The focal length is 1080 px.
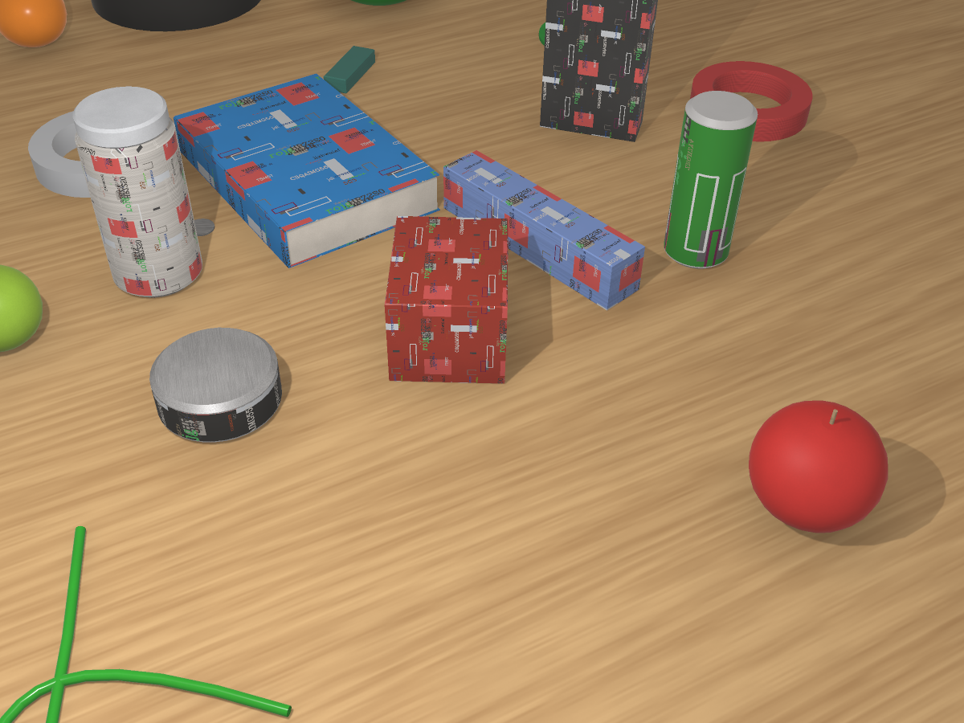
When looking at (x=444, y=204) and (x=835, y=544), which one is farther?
(x=444, y=204)

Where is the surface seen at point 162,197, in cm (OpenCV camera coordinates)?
(-23.0, -11.8, 77.5)

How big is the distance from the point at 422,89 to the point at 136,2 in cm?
33.3

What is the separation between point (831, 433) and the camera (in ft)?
2.071

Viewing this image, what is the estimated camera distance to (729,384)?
770 mm

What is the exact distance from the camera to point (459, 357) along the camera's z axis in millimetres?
750

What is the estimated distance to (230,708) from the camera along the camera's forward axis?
1.897 feet

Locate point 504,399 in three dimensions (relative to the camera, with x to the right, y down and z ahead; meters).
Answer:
(0.015, 0.027, 0.755)

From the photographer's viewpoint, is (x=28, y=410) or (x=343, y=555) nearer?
(x=343, y=555)

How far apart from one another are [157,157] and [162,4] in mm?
470

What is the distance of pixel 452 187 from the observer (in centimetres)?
90.2

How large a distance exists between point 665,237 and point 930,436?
260 millimetres

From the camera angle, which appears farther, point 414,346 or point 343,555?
point 414,346

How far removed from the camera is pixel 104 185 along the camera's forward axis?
2.491ft

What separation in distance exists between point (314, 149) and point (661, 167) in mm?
312

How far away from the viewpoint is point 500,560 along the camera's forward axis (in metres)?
0.653

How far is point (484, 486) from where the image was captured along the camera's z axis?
696 millimetres
